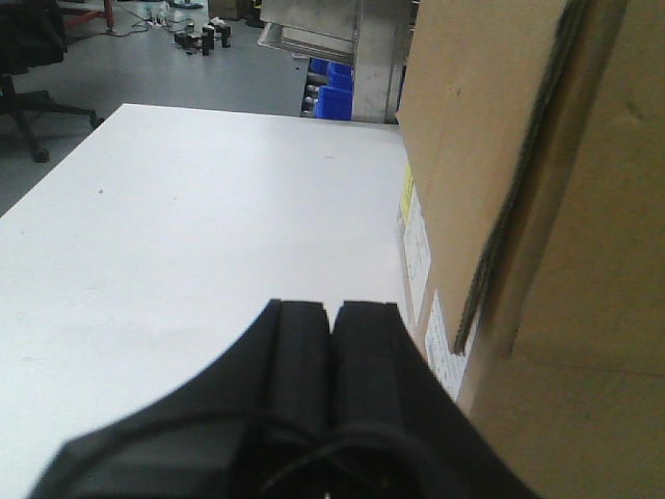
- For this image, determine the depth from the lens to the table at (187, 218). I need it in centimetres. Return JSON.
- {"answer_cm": 48.7}
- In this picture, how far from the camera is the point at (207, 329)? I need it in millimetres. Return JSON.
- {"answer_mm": 364}
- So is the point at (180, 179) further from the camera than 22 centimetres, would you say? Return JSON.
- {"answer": true}
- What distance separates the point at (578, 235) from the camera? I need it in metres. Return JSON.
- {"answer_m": 0.151}
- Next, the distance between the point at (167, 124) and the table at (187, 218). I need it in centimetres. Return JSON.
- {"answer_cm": 24.4}
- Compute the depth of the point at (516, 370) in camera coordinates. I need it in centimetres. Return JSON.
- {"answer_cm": 17.9}
